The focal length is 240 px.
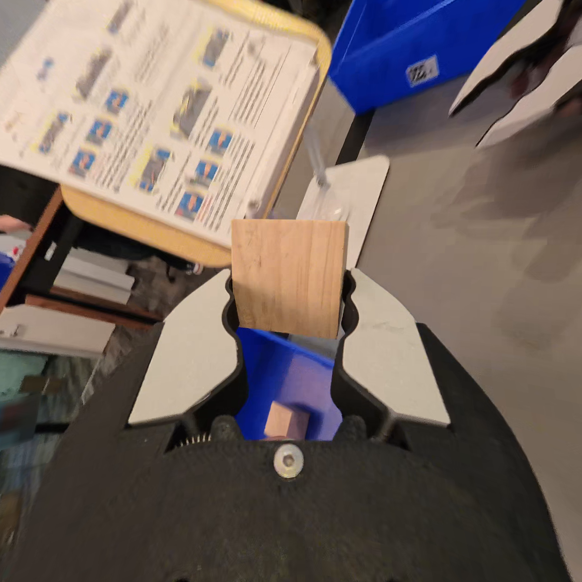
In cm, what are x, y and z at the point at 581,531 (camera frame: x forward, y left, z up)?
(17.2, -20.5, -17.0)

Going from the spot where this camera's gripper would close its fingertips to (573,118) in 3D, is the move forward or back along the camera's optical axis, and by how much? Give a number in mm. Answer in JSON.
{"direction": "forward", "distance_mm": 115}

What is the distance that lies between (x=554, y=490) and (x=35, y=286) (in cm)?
163.0

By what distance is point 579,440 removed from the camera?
0.186 m

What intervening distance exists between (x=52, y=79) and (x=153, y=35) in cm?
14.0

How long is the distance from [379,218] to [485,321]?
19.7cm

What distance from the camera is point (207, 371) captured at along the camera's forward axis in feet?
0.234

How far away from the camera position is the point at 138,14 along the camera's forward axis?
0.310m

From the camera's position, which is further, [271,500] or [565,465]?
[565,465]

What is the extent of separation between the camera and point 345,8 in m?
2.264

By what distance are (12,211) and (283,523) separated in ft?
5.575

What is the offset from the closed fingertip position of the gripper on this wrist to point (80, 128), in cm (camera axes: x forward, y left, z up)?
(14.5, 24.8, 18.2)

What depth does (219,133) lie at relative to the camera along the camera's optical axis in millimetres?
292

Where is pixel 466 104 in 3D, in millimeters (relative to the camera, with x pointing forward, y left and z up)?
(259, -186, 198)

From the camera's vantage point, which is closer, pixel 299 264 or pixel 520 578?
pixel 520 578

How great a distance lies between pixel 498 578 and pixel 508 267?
11.61 inches

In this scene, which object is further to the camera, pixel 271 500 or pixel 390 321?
pixel 390 321

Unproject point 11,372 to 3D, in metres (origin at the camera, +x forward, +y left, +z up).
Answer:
(3.963, 4.538, -1.331)

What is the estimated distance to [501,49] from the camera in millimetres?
225

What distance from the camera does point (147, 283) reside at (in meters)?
3.222

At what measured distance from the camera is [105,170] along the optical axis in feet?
0.918

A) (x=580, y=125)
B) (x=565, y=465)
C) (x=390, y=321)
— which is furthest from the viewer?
(x=580, y=125)

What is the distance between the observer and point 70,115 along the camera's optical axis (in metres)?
0.292

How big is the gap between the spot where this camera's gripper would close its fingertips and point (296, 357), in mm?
263

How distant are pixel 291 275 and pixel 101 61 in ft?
1.355

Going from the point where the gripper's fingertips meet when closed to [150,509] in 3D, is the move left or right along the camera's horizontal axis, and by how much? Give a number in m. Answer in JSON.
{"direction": "left", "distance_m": 0.024}

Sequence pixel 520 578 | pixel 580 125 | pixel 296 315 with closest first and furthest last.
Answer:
1. pixel 520 578
2. pixel 296 315
3. pixel 580 125
